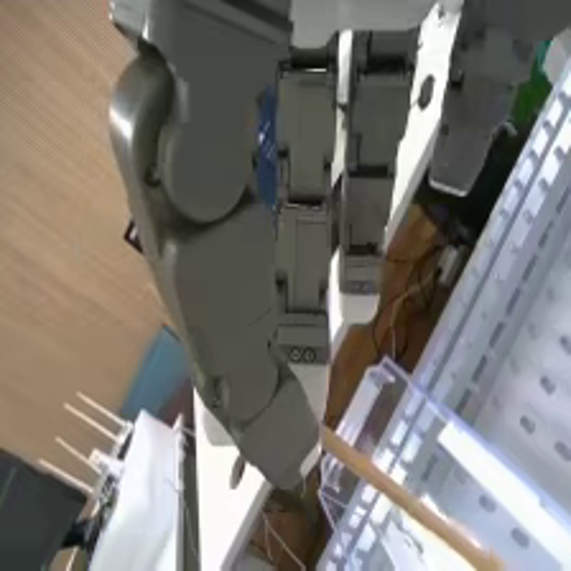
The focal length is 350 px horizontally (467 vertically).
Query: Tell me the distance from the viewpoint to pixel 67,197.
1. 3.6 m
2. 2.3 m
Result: 2.
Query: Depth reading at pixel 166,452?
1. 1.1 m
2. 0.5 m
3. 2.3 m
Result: 1.
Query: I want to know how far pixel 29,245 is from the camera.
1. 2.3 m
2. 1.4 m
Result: 1.
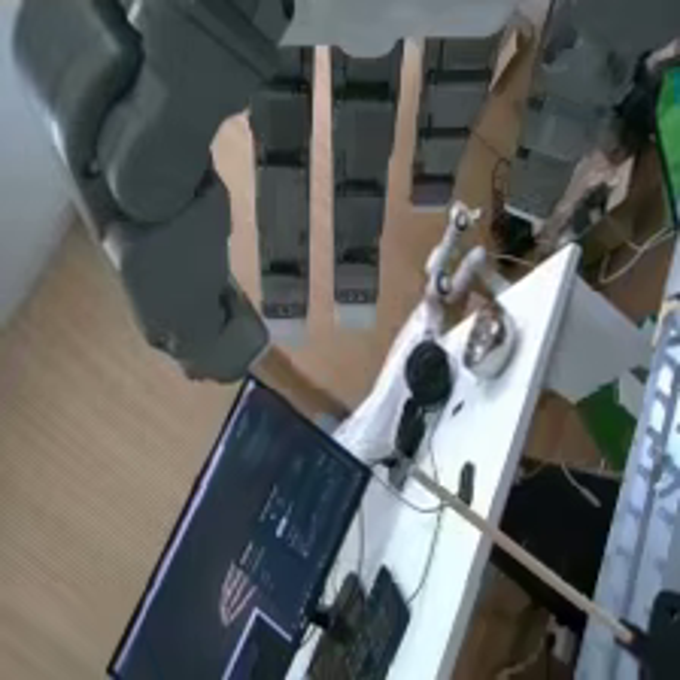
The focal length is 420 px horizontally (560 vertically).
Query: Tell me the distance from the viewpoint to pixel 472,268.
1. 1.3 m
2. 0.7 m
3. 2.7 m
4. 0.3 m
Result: 3.
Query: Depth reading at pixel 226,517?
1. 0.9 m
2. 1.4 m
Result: 1.
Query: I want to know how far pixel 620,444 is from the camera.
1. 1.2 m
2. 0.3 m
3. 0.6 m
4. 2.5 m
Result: 1.
